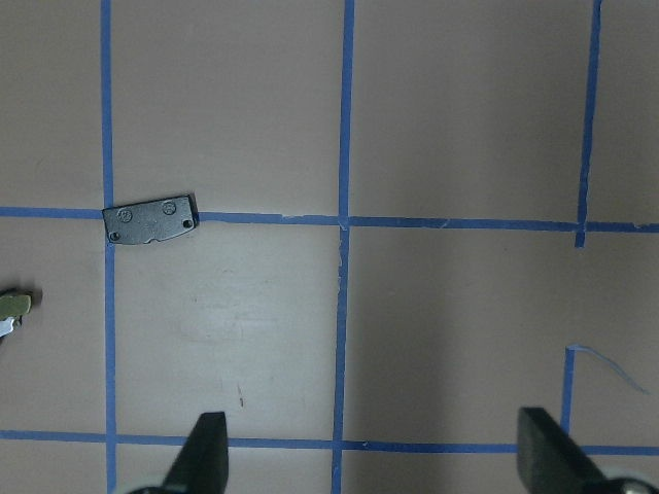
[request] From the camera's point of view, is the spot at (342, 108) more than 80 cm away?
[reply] no
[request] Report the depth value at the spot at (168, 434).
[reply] 50.8 cm
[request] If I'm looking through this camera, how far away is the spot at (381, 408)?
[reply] 50.5 cm
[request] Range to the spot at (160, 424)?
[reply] 50.7 cm
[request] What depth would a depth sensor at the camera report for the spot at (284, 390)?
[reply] 50.3 cm
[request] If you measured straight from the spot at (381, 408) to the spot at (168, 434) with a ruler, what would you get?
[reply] 22.8 cm
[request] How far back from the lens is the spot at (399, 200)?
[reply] 48.6 cm
